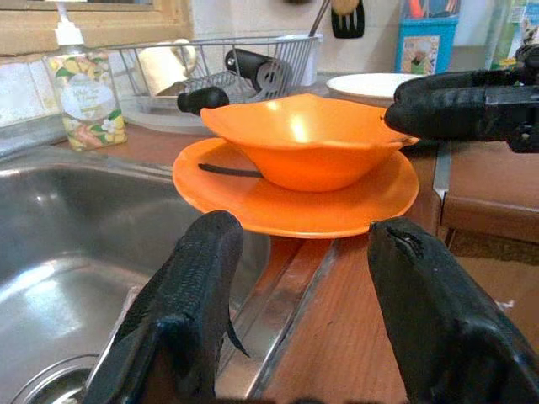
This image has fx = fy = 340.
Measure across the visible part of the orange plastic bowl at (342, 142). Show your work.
Actual size ~ 13.5 cm
Endpoints: (231, 142), (414, 142)
Size in pixels = 414 - 231 = 183 px
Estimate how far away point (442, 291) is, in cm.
6.5
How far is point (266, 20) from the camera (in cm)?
86.1
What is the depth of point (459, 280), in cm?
6.7
